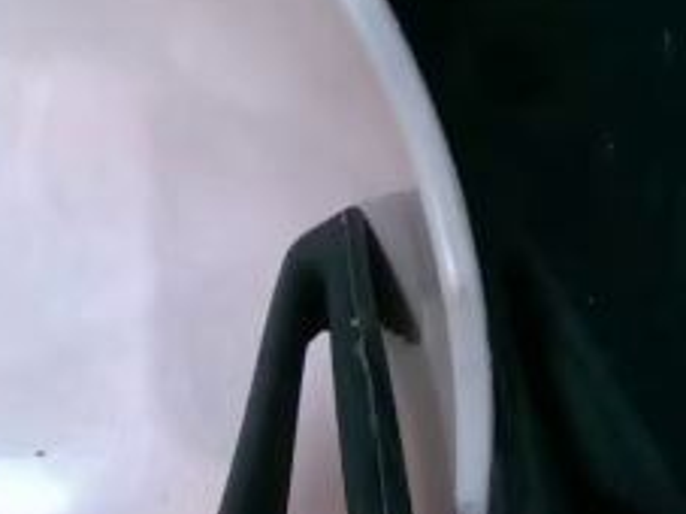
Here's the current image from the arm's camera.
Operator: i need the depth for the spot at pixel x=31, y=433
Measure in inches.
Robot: 6 in
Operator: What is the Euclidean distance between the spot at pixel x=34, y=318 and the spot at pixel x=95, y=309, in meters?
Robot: 0.01 m
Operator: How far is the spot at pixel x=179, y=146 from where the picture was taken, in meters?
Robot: 0.13 m
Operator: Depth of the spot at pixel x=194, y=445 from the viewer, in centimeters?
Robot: 14 cm
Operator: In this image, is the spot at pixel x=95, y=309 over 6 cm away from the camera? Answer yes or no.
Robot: yes
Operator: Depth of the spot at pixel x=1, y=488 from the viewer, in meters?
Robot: 0.15 m
